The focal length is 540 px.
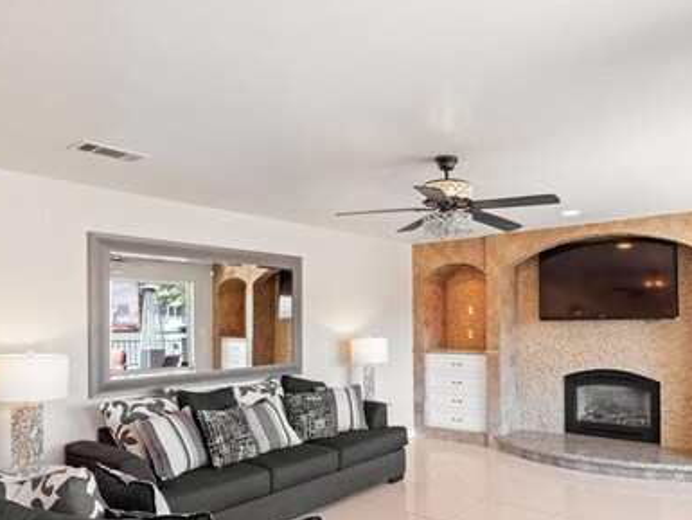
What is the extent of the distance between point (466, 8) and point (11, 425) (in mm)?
3366

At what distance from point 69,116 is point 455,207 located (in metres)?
2.05

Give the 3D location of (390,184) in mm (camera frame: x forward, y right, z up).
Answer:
(3911, 345, 521)

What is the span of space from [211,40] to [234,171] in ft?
5.45

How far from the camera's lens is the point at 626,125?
2673 millimetres

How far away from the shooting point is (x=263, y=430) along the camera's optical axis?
13.3 ft

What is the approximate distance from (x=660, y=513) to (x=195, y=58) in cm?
419

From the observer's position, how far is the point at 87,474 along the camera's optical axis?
6.14 feet

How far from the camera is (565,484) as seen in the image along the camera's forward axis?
4.39 metres

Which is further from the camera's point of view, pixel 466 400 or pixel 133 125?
pixel 466 400

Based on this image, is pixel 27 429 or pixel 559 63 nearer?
pixel 559 63

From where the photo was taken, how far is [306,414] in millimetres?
4472

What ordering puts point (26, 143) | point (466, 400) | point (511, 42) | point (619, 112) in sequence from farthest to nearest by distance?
point (466, 400) > point (26, 143) > point (619, 112) > point (511, 42)

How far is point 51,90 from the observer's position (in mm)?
2543

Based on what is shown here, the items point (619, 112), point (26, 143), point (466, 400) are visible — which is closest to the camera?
point (619, 112)

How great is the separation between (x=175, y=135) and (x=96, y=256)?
1.49 m

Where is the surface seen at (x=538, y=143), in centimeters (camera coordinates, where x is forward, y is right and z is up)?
(297, 109, 64)

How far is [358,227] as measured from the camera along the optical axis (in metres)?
5.71

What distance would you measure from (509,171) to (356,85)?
61.2 inches

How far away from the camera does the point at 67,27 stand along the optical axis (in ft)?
6.68

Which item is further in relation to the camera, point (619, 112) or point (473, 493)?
point (473, 493)

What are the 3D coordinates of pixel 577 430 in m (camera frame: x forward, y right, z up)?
(5.72, 2.69, -1.97)

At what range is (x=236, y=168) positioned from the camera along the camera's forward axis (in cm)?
363
